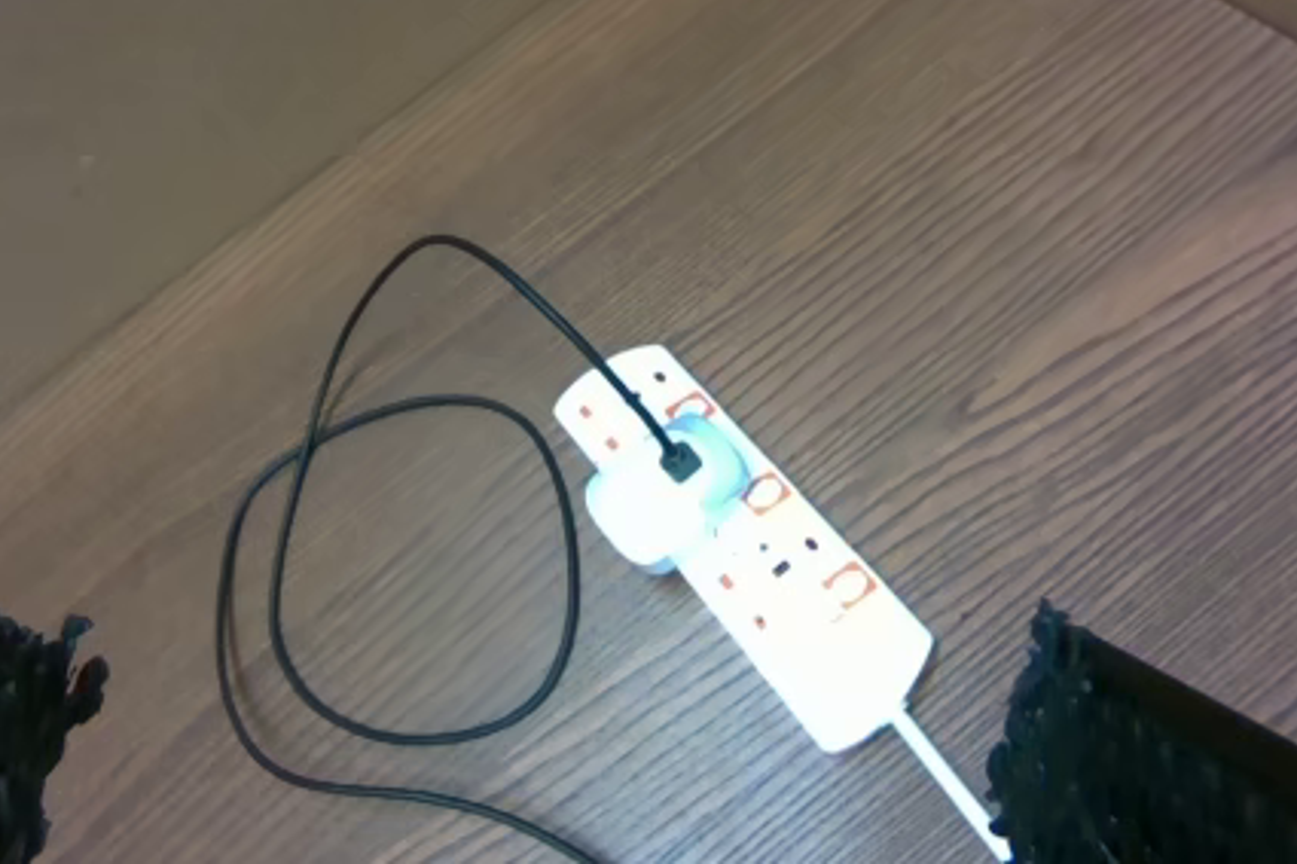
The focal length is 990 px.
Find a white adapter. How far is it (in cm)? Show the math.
Position in the image: (724, 526)
Opposite edges: (752, 657), (859, 557)
Span in the image = sqrt((859 - 752)^2 + (657 - 557)^2) = 146 px
Actual span ≈ 6.3 cm
Depth = focal length * actual span / span in the image = 990 * 6.3 / 146 = 42.7 cm
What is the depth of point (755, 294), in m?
0.521
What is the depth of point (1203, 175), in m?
0.479
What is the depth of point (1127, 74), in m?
0.512
